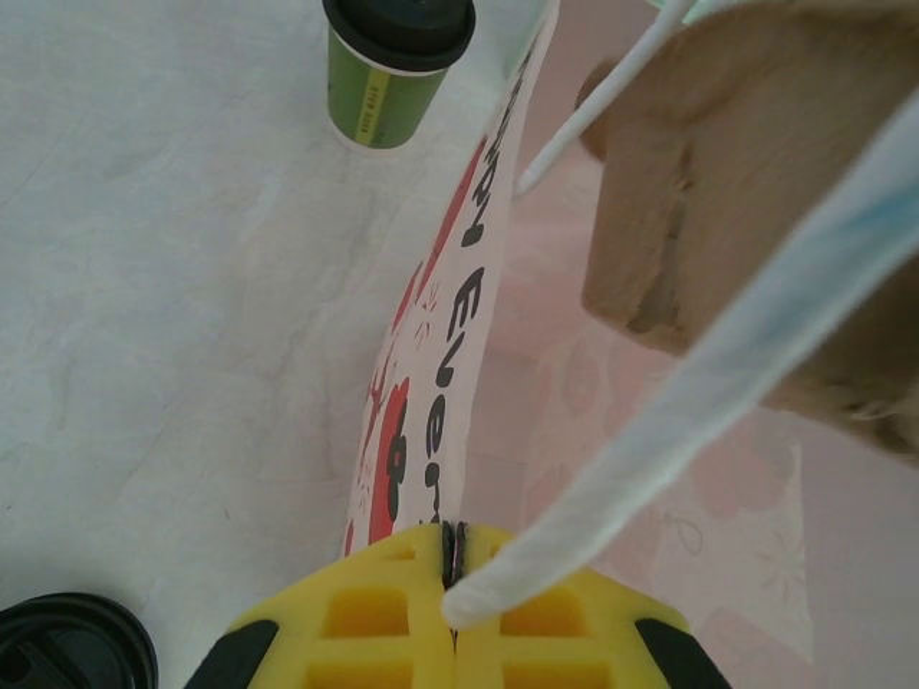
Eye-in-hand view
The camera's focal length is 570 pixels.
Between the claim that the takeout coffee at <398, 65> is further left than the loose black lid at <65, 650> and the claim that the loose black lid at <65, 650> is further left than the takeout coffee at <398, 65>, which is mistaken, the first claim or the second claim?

the first claim

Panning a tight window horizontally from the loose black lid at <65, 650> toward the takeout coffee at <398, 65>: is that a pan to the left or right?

right

